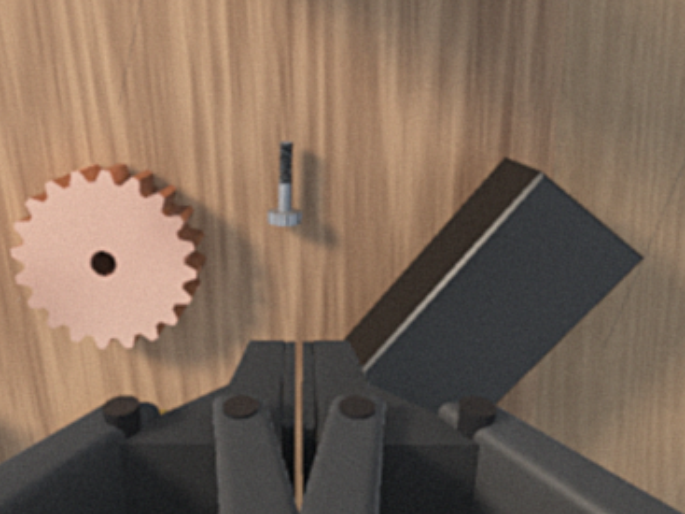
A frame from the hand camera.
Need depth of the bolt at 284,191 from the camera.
15.3 cm
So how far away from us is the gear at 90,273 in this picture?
15.1 cm
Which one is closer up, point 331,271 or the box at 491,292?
the box at 491,292
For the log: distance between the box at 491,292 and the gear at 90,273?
10.5 cm
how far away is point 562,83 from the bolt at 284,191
7.9 cm
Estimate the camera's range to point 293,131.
15.6 cm
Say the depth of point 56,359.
17.3 cm
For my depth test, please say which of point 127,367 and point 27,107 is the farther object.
point 127,367
